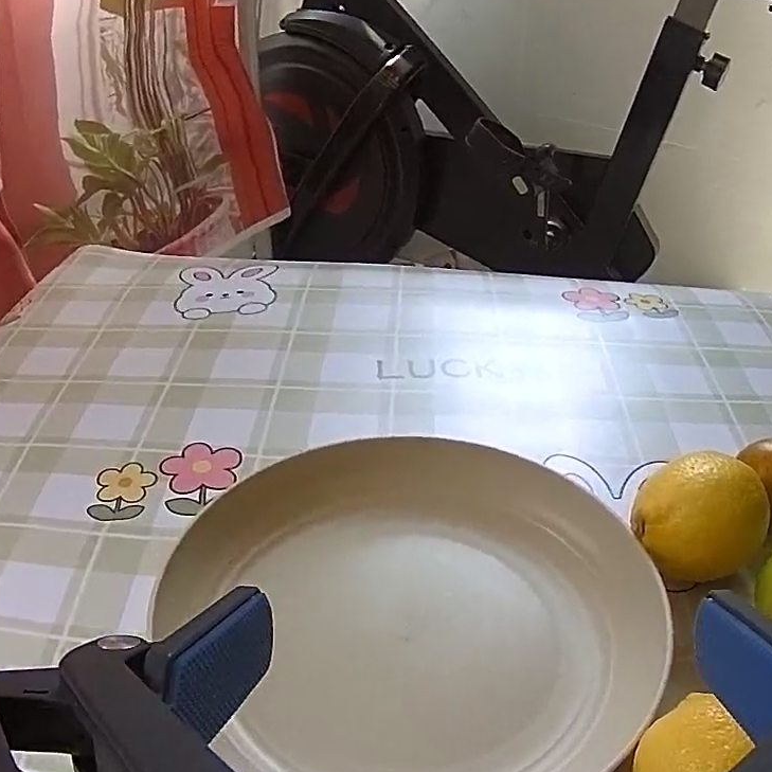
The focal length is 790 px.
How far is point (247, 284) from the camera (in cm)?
53.0
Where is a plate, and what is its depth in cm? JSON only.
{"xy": [470, 623], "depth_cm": 30.5}
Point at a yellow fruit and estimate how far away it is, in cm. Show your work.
Location: (699, 518)
Endpoints: (668, 463), (738, 568)
Apparent span = √((738 - 668)² + (568 - 463)²) = 126 px
Actual span ≈ 5.3 cm
Depth = focal length · actual span / apparent span = 790 · 5.3 / 126 = 33.2 cm
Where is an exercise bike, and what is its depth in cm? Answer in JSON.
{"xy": [352, 73], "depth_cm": 117.5}
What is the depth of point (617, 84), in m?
1.308
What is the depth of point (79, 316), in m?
0.485
